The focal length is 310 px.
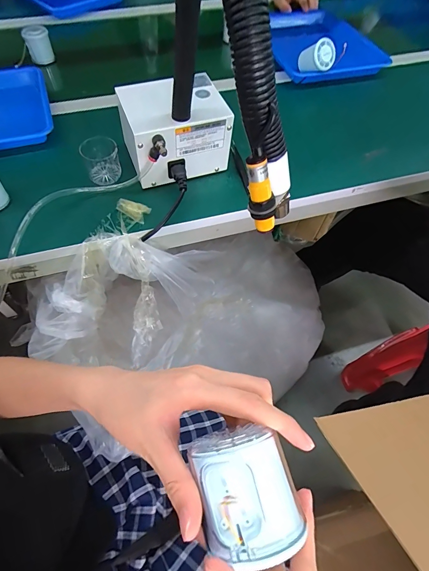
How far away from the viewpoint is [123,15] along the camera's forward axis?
866mm

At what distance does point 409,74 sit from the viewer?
706 millimetres

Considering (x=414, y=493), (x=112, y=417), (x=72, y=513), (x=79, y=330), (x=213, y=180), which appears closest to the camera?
(x=112, y=417)

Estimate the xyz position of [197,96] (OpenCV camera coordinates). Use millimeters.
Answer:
(-28, -302, 509)

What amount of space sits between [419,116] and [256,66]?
550 millimetres

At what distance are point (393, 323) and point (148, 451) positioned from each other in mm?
1275

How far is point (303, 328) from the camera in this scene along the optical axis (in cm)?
84.5

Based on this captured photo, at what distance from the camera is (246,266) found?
0.73 metres

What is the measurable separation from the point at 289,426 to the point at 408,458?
215mm

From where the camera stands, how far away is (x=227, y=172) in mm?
570

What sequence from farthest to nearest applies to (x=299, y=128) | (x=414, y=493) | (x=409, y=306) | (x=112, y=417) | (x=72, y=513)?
(x=409, y=306) > (x=299, y=128) > (x=72, y=513) > (x=414, y=493) > (x=112, y=417)

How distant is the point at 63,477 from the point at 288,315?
58.4 cm

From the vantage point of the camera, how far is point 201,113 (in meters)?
0.48

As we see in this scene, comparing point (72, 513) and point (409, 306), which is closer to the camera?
point (72, 513)

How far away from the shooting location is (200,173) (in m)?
0.55

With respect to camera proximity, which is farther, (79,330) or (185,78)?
(79,330)

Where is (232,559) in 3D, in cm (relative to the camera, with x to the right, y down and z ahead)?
(0.9, 13.8, 15.6)

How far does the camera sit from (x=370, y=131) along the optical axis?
2.080ft

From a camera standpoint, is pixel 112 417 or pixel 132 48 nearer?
pixel 112 417

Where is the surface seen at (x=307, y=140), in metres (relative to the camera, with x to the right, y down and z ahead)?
(0.175, -0.275, 0.614)

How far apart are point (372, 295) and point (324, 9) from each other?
3.151ft

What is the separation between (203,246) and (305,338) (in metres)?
0.43

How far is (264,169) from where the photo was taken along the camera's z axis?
0.26 meters
